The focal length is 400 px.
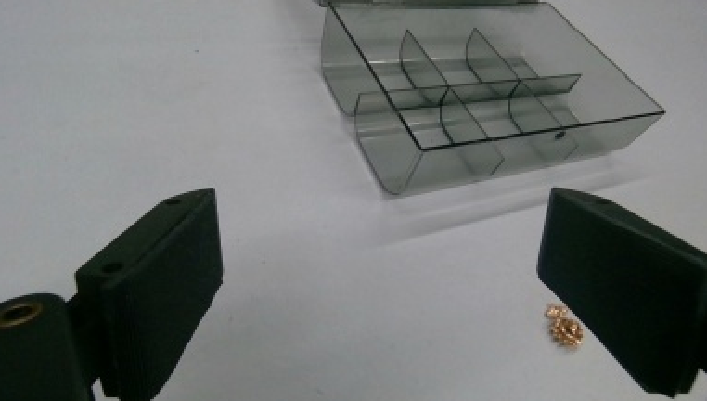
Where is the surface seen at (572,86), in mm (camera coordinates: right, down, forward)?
(162, -85, 297)

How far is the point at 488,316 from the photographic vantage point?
0.19 m

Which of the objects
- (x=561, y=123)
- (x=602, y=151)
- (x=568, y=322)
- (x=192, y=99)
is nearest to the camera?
(x=568, y=322)

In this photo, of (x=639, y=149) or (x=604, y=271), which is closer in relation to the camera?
(x=604, y=271)

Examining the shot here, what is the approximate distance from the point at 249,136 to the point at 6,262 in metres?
0.12

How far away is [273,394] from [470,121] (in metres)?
0.20

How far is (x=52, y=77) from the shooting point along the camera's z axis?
0.22 meters

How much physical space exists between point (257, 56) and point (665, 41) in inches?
17.21

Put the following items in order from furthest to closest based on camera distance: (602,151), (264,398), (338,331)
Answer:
(602,151) > (338,331) > (264,398)

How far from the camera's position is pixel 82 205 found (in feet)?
0.59

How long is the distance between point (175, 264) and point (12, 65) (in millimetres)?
221

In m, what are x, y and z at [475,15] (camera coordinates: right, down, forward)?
(0.089, -0.134, 0.292)

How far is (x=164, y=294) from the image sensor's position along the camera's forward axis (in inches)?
2.88

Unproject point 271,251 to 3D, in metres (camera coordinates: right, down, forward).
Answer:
(-0.037, 0.024, 0.185)

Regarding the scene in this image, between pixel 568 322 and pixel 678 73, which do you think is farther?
pixel 678 73

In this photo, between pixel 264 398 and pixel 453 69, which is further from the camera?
pixel 453 69

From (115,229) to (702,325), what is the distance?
19.6cm

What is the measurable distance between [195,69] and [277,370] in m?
0.18

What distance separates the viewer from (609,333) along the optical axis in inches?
3.24

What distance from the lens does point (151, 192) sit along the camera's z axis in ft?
0.62

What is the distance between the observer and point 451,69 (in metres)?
0.30

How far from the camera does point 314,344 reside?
6.45 inches

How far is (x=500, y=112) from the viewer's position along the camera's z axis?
281 millimetres
